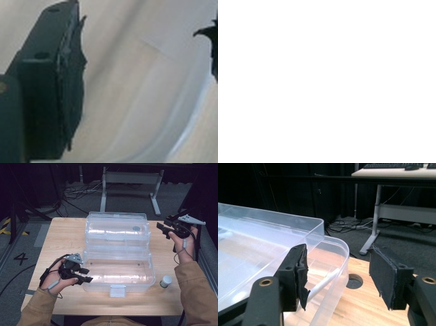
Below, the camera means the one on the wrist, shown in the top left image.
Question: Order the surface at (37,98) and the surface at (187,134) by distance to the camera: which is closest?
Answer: The surface at (37,98).

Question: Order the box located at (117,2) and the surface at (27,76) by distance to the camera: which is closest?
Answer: The surface at (27,76).

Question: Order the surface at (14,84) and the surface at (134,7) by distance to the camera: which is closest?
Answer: The surface at (14,84).

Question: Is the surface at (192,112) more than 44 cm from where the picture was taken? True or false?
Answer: False.

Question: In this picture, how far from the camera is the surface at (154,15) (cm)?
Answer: 23.7 cm.

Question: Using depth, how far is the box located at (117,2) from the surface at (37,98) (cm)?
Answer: 16.3 cm.

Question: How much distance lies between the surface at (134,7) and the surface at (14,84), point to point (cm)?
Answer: 17.1 cm.

